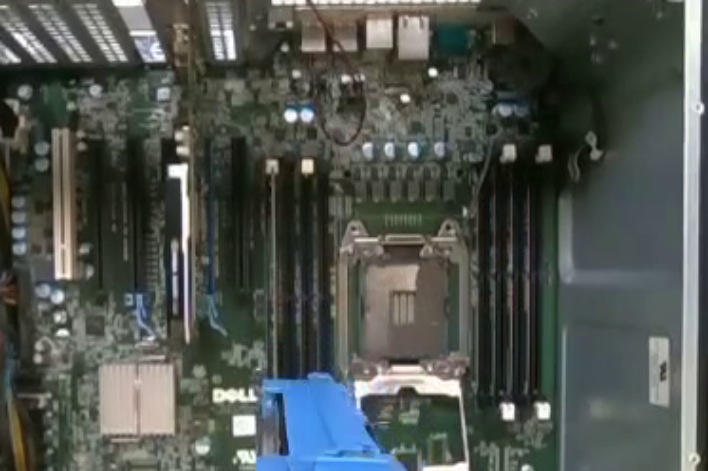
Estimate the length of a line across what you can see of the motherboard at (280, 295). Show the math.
Physical size ≈ 31.4 cm
Edges: (22, 306), (555, 285)
Apparent size = √((555 - 22)² + (306 - 285)²) = 533 px
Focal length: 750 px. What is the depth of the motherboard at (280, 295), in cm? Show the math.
Distance = focal length · physical size / apparent size = 750 · 31.4 / 533 = 44.2 cm
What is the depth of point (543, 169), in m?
0.432
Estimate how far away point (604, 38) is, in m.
0.365
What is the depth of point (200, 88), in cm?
43.1
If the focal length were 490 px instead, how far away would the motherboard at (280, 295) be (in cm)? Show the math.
Distance = focal length · physical size / apparent size = 490 · 31.4 / 533 = 28.9 cm
